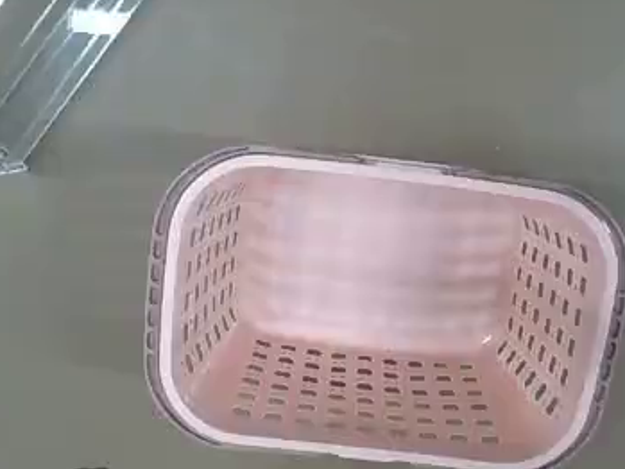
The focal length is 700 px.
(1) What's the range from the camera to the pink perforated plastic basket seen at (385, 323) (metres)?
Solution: 0.610 m.
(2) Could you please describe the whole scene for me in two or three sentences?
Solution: An empty pink plastic basket with slotted sides and a greyish outer rim sits on a plain grey-green surface. Part of a clear, shiny object is visible in the top left corner.
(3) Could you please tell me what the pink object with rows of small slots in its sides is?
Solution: A plastic basket
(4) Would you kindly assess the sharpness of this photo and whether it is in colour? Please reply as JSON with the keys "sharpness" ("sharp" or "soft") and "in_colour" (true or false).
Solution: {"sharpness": "soft", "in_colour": true}
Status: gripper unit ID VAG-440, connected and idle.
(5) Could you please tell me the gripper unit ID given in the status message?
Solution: The gripper unit ID is VAG-440.
